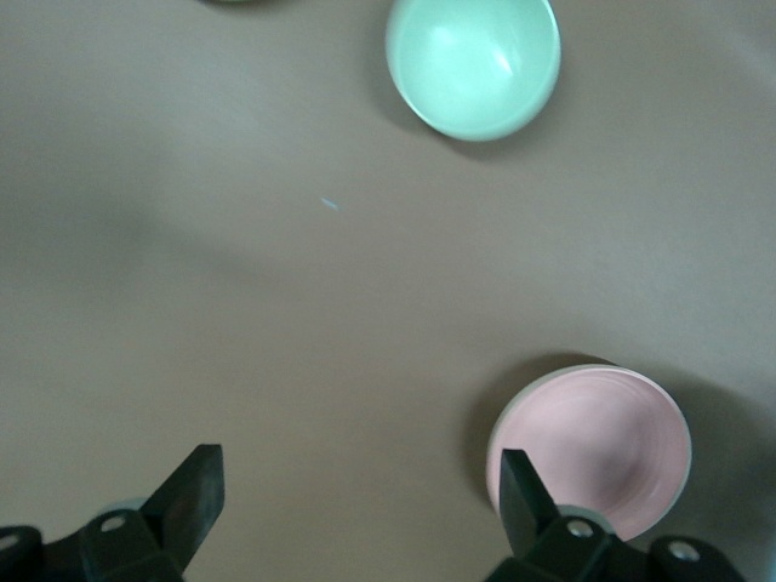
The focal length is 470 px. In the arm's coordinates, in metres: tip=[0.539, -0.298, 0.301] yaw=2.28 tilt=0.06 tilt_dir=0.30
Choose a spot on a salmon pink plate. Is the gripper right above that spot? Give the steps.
Salmon pink plate: at (589, 449)
Spot straight below the gripper: (388, 316)
Offset right in the picture ≈ 0.195 m
Offset up in the picture ≈ -0.130 m
Picture right, in the arm's axes = (cos(yaw), sin(yaw)) = (cos(2.28), sin(2.28)) = (-0.651, 0.759)
Picture up, in the arm's axes = (-sin(yaw), cos(yaw)) = (-0.759, -0.651)
Move = offset right · picture right + offset up · picture up = 0.195 · (-0.651, 0.759) + (-0.130) · (-0.759, -0.651) = (-0.028, 0.233) m
New position = tip + move = (0.539, -0.298) + (-0.028, 0.233) = (0.511, -0.065) m
Distance to move = √((-0.028)² + 0.233²) = 0.235 m
Lined up (within 0.02 m)? 0.235 ≥ 0.02, so no
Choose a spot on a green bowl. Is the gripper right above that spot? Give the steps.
Green bowl: at (473, 67)
Spot straight below the gripper: (388, 316)
Offset right in the picture ≈ 0.079 m
Offset up in the picture ≈ 0.225 m
Picture right, in the arm's axes = (cos(yaw), sin(yaw)) = (cos(2.28), sin(2.28)) = (-0.651, 0.759)
Picture up, in the arm's axes = (-sin(yaw), cos(yaw)) = (-0.759, -0.651)
Move = offset right · picture right + offset up · picture up = 0.079 · (-0.651, 0.759) + 0.225 · (-0.759, -0.651) = (-0.222, -0.087) m
New position = tip + move = (0.539, -0.298) + (-0.222, -0.087) = (0.317, -0.385) m
Distance to move = √((-0.222)² + (-0.087)²) = 0.238 m
Lined up (within 0.02 m)? 0.238 ≥ 0.02, so no
